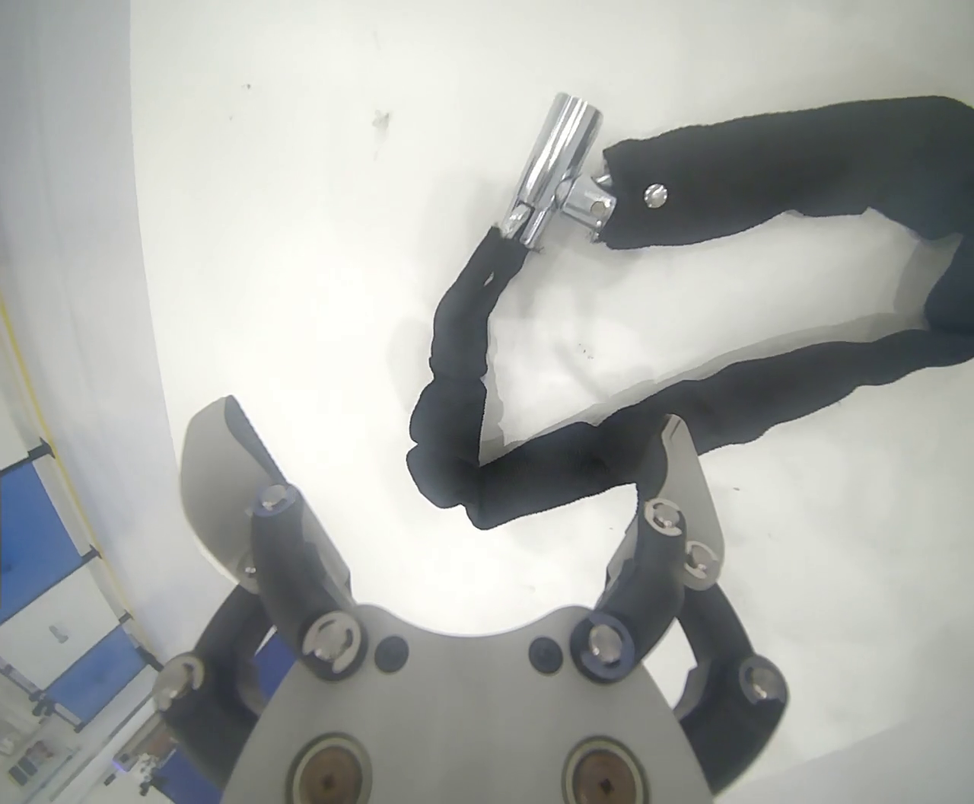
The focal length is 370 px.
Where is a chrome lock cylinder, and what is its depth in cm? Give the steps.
Location: (561, 170)
Opposite edges: (527, 160), (614, 201)
Apparent size = √((614 − 527)² + (201 − 160)²) = 96 px
Real size ≈ 3.6 cm
Distance = focal length × real size ÷ apparent size = 370 × 3.6 ÷ 96 = 13.9 cm
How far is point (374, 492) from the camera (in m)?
0.272
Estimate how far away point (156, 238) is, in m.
0.239
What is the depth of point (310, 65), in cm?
15.9
